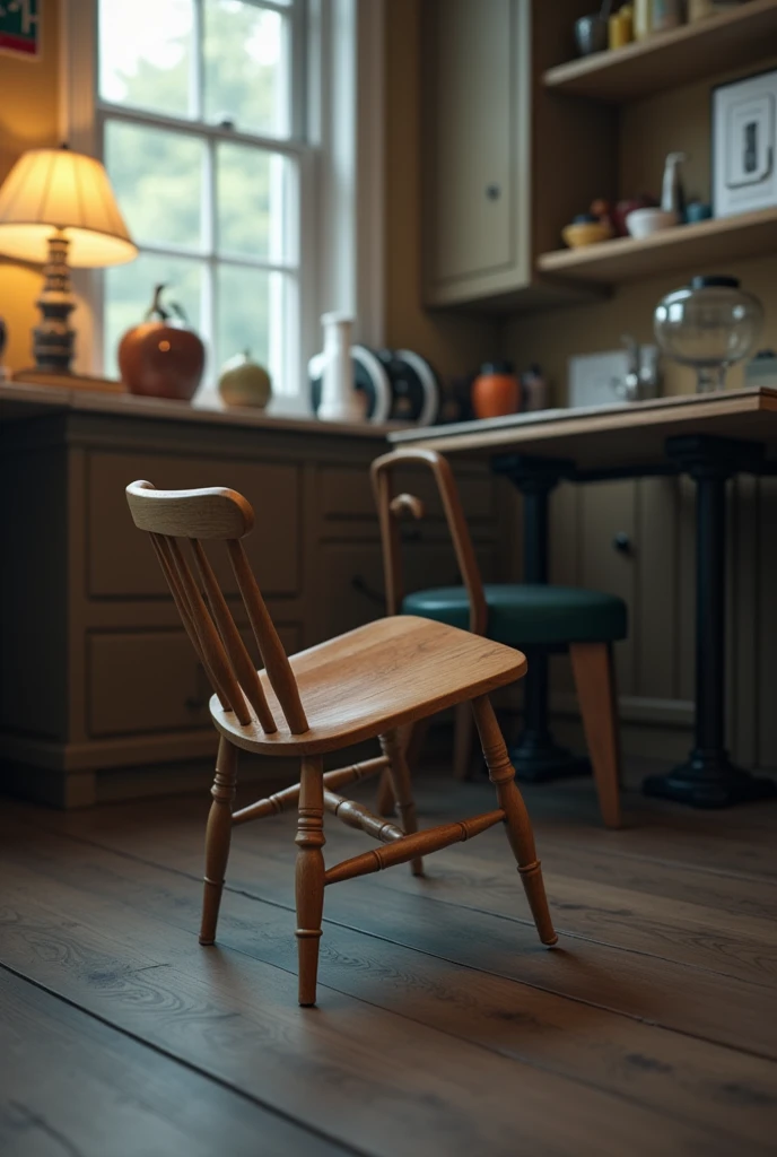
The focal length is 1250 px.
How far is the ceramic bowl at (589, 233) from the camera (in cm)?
334.8
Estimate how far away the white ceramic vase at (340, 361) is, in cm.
337.1
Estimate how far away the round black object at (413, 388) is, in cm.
351.0
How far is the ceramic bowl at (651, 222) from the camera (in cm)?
319.3
